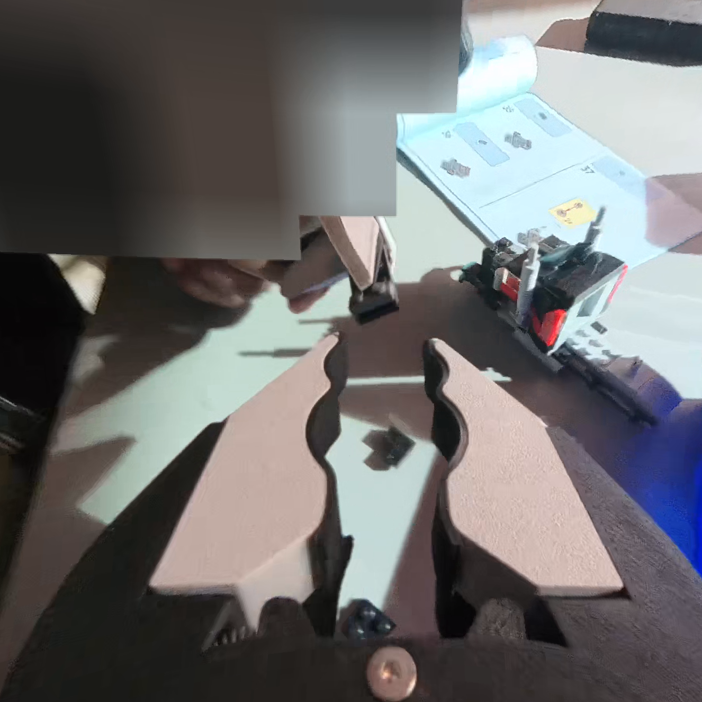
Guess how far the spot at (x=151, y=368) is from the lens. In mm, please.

269 mm

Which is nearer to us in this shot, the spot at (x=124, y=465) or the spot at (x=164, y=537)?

the spot at (x=164, y=537)

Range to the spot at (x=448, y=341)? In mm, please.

241 mm

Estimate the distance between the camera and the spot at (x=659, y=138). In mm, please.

308 mm

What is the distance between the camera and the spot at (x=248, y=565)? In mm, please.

65 mm

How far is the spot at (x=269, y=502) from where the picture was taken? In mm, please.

76 mm

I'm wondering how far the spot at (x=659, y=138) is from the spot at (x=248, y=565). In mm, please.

395 mm

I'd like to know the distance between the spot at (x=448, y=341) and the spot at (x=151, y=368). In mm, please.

178 mm

